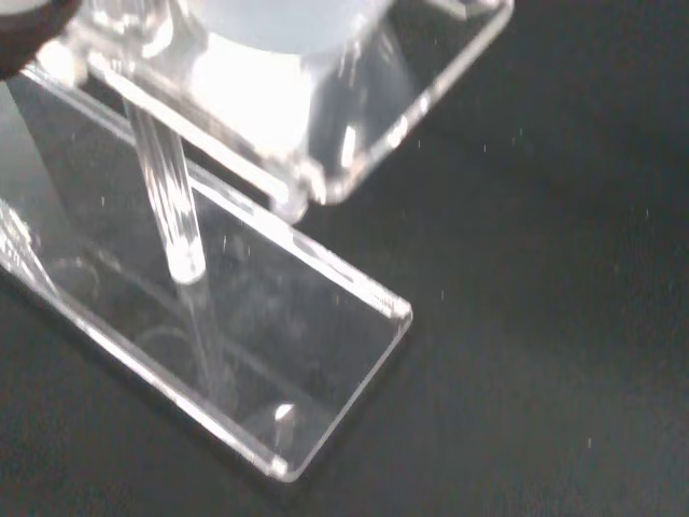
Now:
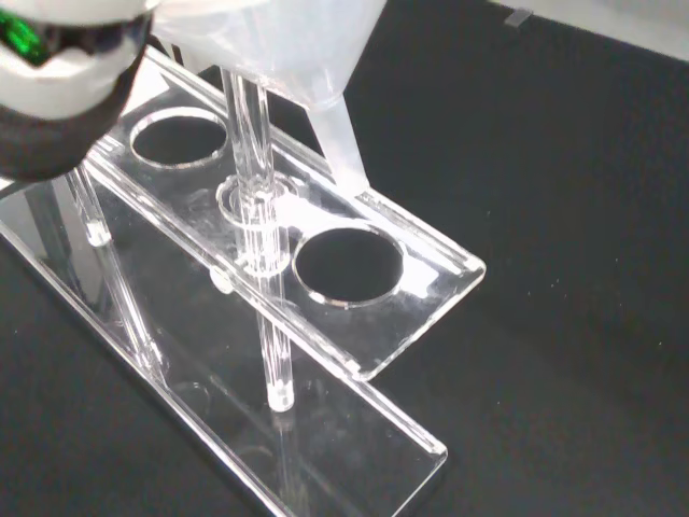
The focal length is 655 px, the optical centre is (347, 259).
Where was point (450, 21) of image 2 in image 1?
out of view
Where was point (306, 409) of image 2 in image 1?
[223, 277]
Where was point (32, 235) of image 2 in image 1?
out of view
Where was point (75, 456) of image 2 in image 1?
out of view
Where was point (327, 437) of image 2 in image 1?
[254, 310]
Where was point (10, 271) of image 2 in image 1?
out of view
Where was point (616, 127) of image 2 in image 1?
out of view
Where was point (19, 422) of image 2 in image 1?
out of view
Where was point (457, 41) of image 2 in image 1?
out of view
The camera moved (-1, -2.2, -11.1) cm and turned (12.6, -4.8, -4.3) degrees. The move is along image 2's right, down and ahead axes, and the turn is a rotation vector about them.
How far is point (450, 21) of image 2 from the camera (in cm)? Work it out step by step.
Same point in image 1: out of view, so can't triangulate
Depth by eye ≈ 77.4 cm
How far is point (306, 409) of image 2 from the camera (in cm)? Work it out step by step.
Same point in image 1: (223, 277)
Lens distortion: small
Without the rotation = (223, 277) rotated by (-12.6, 4.8, 4.3) degrees = (270, 416)
Disparity in x = 270 − 306 = -36 px
Pixels from centre = 270 − 347 = -77 px
Depth = (focal length × move right − pixels from centre × move ahead) / disparity = (655 × (-1) − (-77) × (-11.1)) / (-36) = (-655 − 854.7) / (-36) = -1509.7 / (-36) = 41.9 cm
